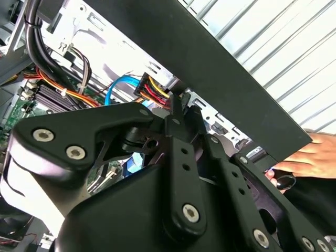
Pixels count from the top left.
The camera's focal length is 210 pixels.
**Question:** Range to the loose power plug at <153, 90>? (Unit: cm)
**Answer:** Looks like 17.1 cm.

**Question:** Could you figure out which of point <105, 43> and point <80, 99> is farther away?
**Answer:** Point <105, 43> is farther.

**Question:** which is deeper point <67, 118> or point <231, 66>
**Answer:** I think point <231, 66>.

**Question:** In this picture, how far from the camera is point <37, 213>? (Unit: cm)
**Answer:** That's 7.4 cm.

